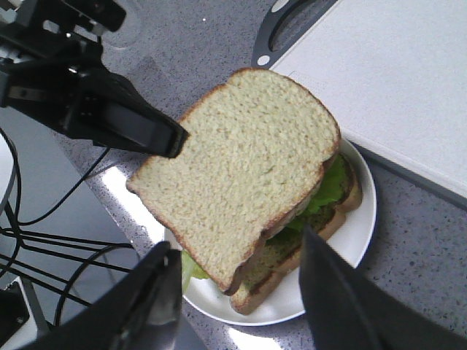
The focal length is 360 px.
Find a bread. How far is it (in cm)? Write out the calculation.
Position in the image: (246, 169)
Endpoints: (180, 120), (294, 215)
Apparent size = sqrt((294 - 180)**2 + (215 - 120)**2) = 148 px
Actual size ~ 11.0 cm
Distance = focal length * actual size / apparent size = 360 * 11.0 / 148 = 26.8 cm
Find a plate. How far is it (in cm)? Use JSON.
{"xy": [282, 305], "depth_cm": 25.4}
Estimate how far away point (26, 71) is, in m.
0.219
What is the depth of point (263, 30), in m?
0.453
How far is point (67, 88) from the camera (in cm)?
25.4
